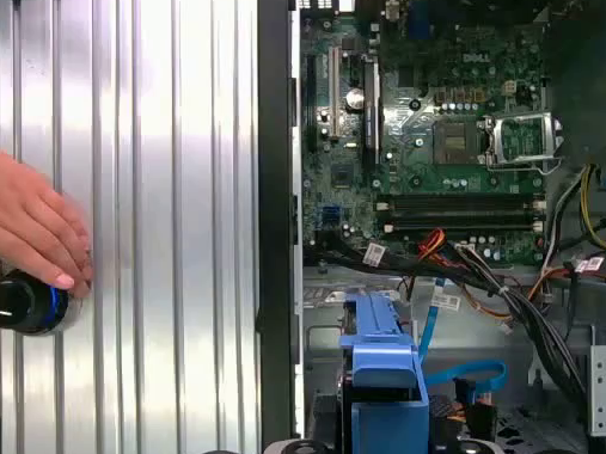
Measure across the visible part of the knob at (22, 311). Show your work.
True size ≈ 4.8 cm
Opposite edges: (14, 330), (36, 279)
Apparent size = √((36 − 14)² + (330 − 279)²) = 56 px
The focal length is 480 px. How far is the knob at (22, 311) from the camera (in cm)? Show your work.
Distance from the camera = focal length × true size ÷ apparent size = 480 × 4.8 ÷ 56 = 41.1 cm
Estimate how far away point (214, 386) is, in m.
0.469
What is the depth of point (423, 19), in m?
0.440
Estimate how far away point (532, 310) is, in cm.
38.5
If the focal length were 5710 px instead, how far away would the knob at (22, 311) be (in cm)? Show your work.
Distance from the camera = focal length × true size ÷ apparent size = 5710 × 4.8 ÷ 56 = 489.4 cm
